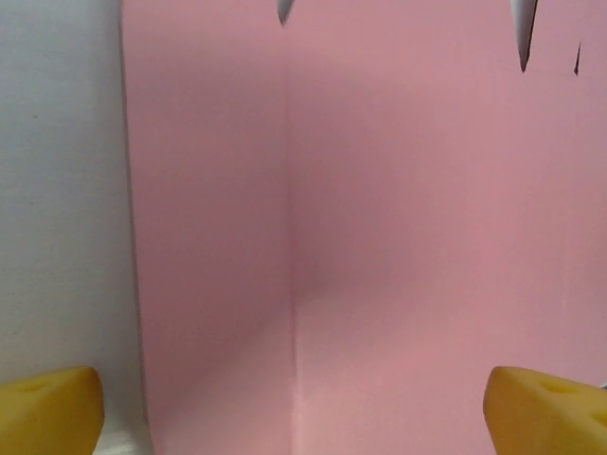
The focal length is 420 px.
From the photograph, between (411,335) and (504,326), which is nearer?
(411,335)

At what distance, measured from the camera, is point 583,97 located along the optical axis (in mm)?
195

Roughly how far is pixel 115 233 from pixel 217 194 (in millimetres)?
26

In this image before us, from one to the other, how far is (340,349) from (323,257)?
0.031 m

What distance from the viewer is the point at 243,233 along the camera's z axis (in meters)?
0.109

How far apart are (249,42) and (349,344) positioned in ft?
0.306

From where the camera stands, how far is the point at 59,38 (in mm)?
81

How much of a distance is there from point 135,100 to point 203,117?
1.6 cm

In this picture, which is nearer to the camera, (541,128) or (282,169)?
(282,169)

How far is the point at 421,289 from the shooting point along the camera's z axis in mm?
149

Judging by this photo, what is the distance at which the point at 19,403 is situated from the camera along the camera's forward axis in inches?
2.73

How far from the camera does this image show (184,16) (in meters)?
0.096

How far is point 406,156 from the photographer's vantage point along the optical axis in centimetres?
13.9

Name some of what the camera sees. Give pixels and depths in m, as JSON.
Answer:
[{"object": "pink card", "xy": [403, 244], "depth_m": 0.142}]

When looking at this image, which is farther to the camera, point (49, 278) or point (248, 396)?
point (248, 396)

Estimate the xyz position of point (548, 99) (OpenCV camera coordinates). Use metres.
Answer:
(0.105, -0.055, 0.180)

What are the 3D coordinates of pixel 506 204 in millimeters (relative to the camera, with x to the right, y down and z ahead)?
(83, -10, 171)

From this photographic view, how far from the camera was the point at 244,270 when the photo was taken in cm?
11.1
